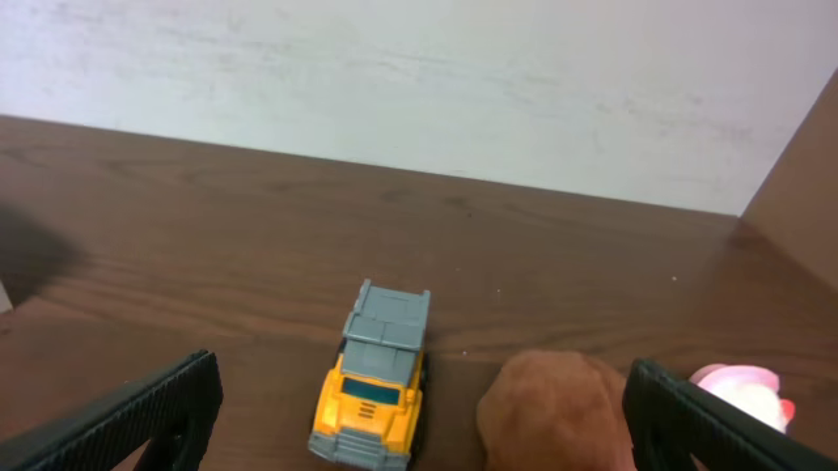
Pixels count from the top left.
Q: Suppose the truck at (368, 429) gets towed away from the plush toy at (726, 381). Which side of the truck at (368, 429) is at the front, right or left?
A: left
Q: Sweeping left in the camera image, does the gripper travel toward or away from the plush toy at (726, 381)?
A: away from
